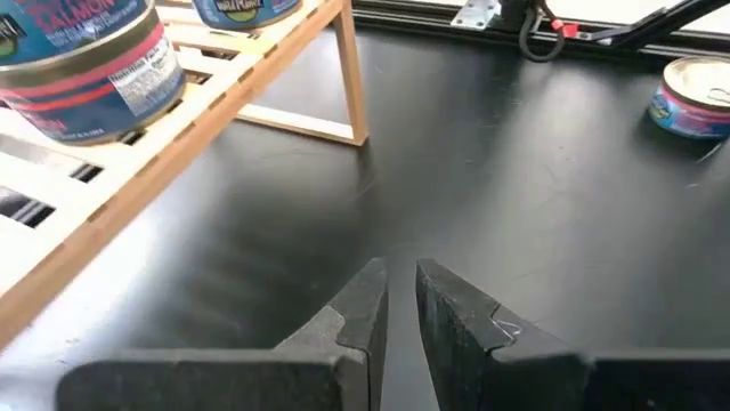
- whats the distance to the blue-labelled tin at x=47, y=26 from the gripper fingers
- 16.5 centimetres from the fingertips.
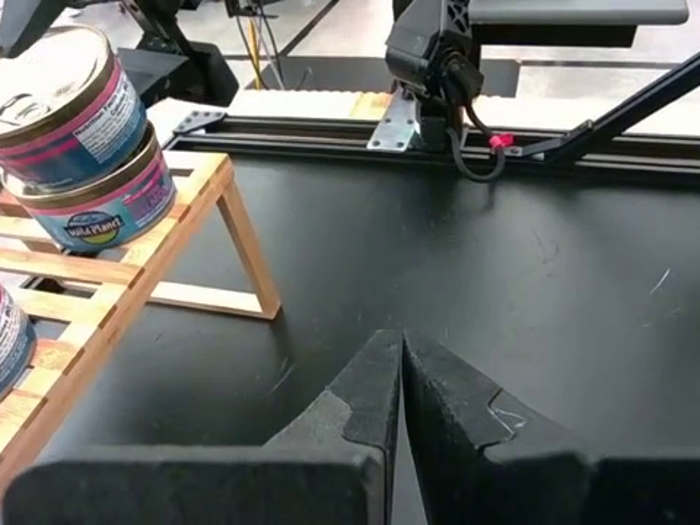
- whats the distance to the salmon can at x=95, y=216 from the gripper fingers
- 21.7 centimetres from the fingertips.
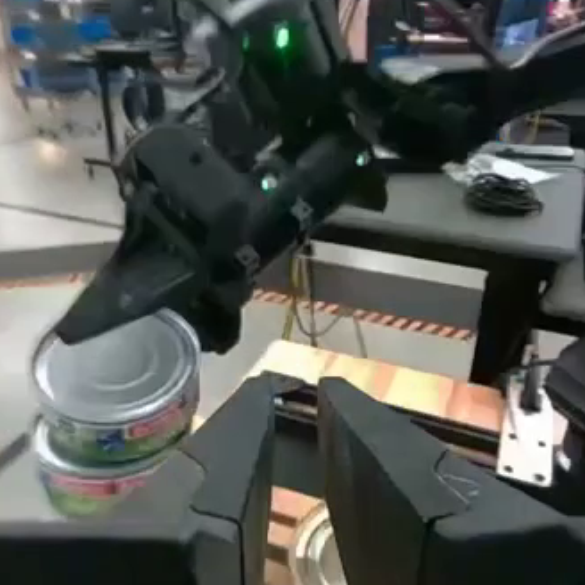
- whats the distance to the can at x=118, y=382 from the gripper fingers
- 18.7 centimetres from the fingertips.
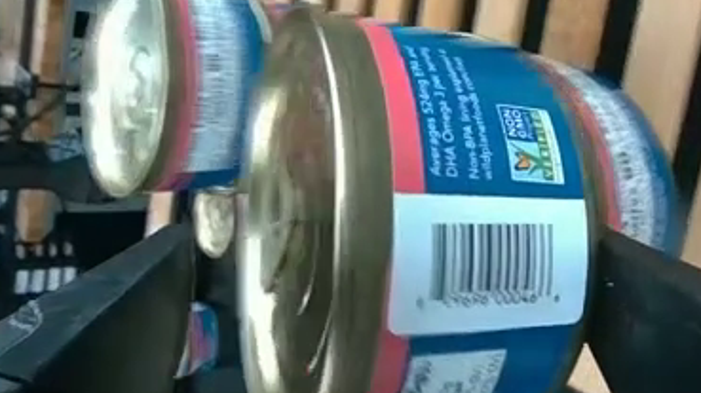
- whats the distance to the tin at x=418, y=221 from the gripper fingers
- 2.2 centimetres from the fingertips.
